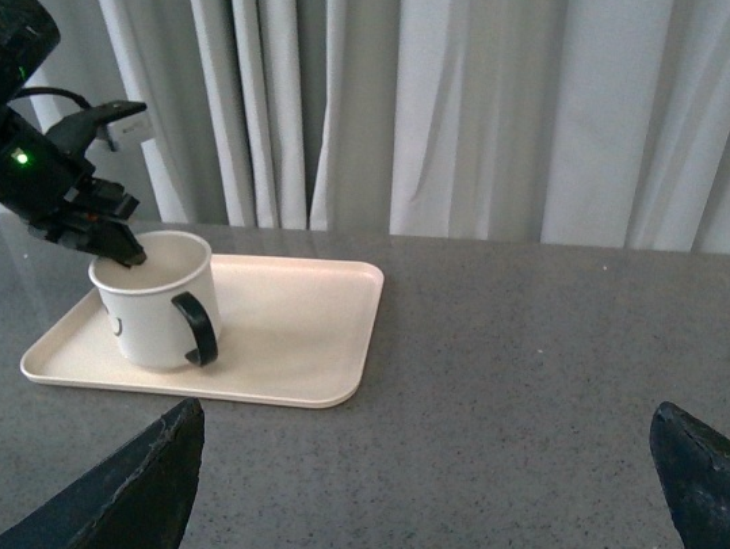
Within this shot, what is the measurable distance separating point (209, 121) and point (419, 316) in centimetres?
37.1

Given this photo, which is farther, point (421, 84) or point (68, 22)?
point (68, 22)

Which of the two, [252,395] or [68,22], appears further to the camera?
[68,22]

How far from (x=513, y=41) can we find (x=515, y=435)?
0.393m

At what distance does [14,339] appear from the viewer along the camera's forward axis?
525mm

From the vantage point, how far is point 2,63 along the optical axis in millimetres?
334

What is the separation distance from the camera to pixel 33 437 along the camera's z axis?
16.31 inches

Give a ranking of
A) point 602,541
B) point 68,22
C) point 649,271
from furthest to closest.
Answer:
point 68,22
point 649,271
point 602,541

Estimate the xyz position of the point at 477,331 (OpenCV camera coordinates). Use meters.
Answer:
(0.108, 0.055, 0.513)

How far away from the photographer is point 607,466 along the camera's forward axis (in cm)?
37.0

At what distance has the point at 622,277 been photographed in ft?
1.948

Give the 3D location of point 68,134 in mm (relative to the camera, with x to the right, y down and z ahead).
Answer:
(-211, -99, 393)

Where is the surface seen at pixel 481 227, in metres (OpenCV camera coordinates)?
(0.145, -0.059, 0.669)

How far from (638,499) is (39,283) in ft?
2.060

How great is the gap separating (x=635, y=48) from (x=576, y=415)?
13.87 inches

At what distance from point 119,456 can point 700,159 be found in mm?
631

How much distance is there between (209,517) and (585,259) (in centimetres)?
49.3

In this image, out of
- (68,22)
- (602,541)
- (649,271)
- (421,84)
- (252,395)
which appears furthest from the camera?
(68,22)

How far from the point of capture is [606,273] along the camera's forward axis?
604mm

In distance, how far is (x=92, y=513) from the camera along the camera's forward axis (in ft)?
0.226

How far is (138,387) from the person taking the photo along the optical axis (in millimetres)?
452

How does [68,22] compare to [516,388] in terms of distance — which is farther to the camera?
[68,22]

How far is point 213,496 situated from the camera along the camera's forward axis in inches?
14.21
